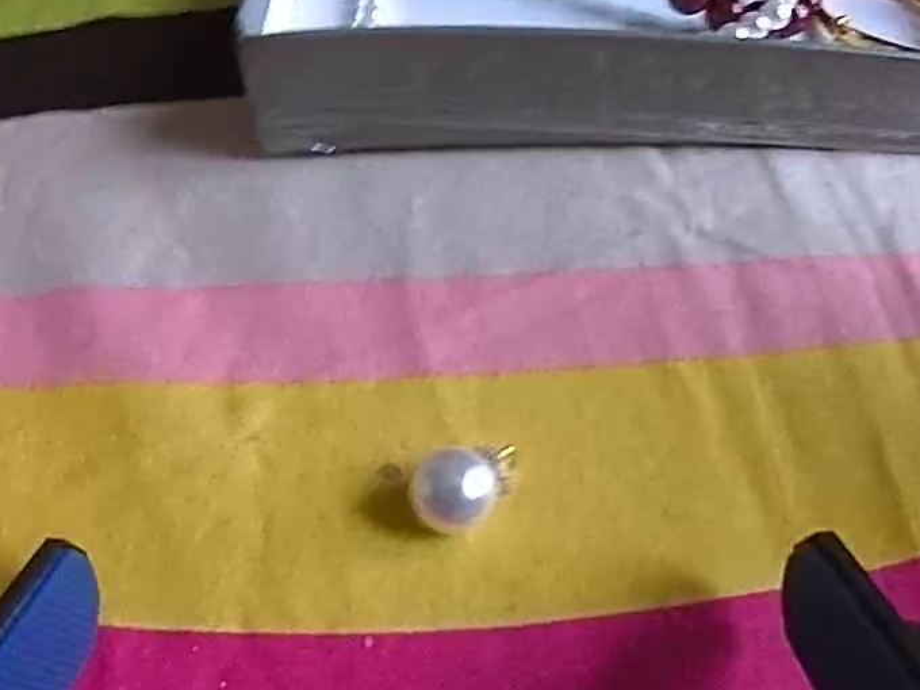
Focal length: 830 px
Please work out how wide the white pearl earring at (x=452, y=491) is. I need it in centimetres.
Roughly 1.6 cm.

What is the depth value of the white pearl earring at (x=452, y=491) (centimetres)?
It's 12.4 cm away.

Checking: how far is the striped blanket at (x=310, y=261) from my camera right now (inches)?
Maybe 6.5 in.

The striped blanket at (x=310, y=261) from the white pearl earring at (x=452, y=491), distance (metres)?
That's roughly 0.062 m.

